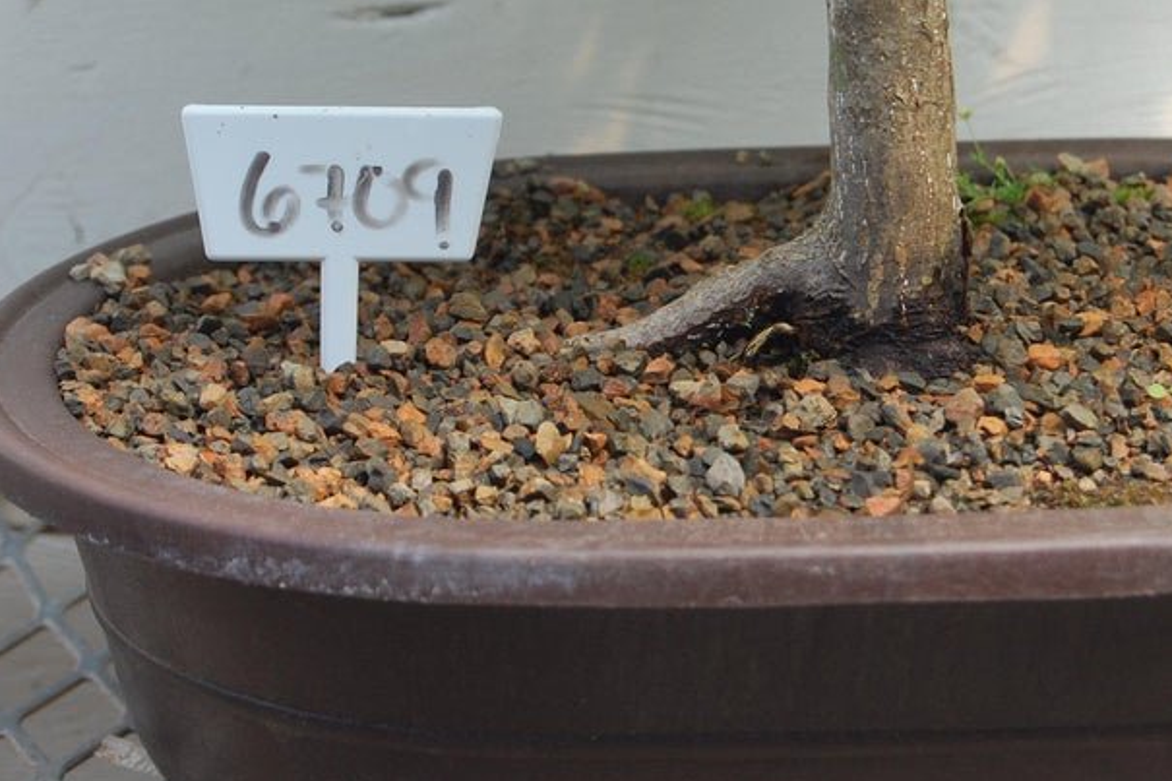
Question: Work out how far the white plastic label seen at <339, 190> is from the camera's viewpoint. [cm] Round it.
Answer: 51

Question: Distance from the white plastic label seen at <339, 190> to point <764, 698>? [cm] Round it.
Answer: 13

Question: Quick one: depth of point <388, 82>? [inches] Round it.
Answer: 26

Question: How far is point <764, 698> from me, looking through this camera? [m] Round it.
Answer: 0.45

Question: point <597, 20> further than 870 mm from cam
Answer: nope

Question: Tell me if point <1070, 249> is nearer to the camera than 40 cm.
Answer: nope

